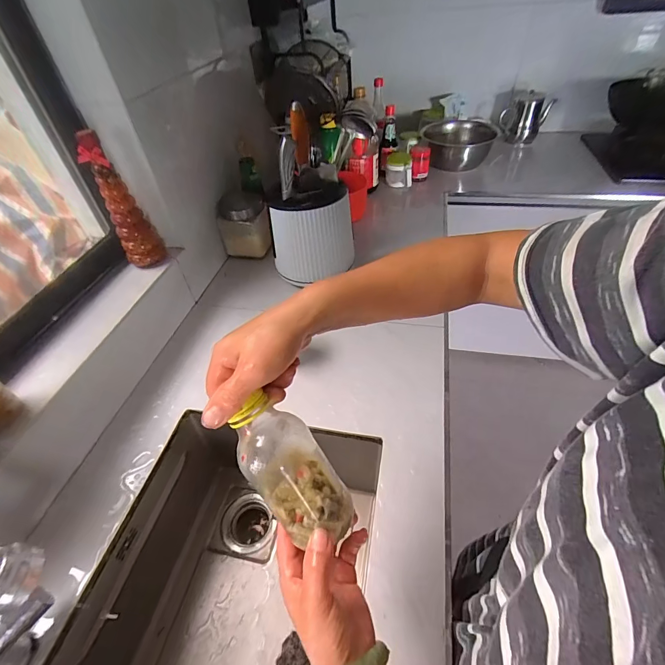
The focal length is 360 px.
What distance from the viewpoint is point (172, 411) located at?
64.7 centimetres

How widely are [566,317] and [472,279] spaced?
0.10 meters

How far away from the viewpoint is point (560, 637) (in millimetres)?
195

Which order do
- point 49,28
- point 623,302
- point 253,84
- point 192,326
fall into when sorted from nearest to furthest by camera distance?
point 623,302 < point 49,28 < point 192,326 < point 253,84

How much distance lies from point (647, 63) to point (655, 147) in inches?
16.83

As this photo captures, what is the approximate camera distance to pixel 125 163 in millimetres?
644

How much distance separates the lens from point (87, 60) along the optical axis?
54.8 cm

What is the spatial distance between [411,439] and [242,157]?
747mm

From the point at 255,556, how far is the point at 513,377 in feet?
4.09

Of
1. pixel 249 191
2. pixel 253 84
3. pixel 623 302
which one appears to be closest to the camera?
pixel 623 302

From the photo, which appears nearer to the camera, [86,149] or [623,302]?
[623,302]

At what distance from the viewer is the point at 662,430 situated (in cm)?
18.9

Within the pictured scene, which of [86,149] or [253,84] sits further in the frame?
[253,84]

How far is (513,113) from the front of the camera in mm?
1455

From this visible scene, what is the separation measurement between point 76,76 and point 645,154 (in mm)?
1573

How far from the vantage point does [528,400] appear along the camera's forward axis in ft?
4.67

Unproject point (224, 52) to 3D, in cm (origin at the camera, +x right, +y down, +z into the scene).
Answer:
(-29.7, -76.9, 100.2)

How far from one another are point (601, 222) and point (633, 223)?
24 millimetres

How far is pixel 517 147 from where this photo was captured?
4.767 feet

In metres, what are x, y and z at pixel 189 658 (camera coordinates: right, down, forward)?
(-0.219, 0.499, 0.557)

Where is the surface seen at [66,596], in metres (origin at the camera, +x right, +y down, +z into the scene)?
(-0.465, 0.463, 0.638)

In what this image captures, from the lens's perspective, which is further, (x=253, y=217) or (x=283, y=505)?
(x=253, y=217)

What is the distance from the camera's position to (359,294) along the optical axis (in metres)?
0.32
